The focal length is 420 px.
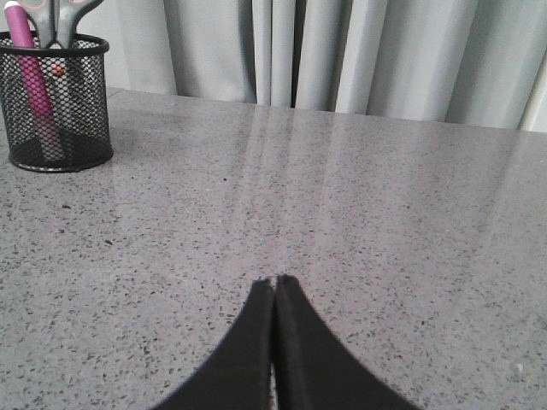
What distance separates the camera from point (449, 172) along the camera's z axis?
42.8 cm

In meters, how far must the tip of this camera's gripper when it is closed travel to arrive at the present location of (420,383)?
0.113

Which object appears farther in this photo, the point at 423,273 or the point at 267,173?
the point at 267,173

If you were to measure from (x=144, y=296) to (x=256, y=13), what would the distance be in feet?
1.447

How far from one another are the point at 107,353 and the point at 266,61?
0.469 meters

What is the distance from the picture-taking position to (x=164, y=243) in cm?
27.1

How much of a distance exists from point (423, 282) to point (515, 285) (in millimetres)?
60

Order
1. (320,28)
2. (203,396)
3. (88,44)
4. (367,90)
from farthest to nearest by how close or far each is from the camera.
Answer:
(367,90)
(320,28)
(88,44)
(203,396)

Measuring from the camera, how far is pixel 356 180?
1.275ft

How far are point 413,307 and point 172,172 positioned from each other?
0.747ft

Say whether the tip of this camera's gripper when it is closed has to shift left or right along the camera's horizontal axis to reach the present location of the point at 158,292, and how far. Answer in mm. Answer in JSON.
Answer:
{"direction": "left", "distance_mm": 65}

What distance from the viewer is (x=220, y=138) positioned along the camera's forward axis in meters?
0.457

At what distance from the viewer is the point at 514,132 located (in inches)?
23.08

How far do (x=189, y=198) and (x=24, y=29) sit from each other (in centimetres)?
19.1

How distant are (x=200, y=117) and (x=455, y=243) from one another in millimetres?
335

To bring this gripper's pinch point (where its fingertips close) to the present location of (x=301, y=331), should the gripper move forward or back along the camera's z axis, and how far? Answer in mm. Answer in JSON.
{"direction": "back", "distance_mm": 34}

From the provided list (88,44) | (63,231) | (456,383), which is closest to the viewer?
(456,383)

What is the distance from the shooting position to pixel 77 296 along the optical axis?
0.221 m

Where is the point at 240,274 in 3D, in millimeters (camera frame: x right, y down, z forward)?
(-22, 47, 249)

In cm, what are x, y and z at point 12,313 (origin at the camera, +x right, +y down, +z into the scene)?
(-12.9, 5.7, 20.6)

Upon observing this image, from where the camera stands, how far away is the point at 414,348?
0.211 meters

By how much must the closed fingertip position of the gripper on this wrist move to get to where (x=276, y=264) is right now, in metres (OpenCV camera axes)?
(-0.001, 0.011, 0.145)

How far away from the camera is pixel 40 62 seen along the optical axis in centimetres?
32.4

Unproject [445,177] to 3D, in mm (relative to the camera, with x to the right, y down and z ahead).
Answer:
(168, -19, 417)

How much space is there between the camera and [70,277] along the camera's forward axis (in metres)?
0.233

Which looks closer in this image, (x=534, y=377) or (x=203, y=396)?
(x=203, y=396)

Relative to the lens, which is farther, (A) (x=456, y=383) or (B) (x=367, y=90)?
(B) (x=367, y=90)
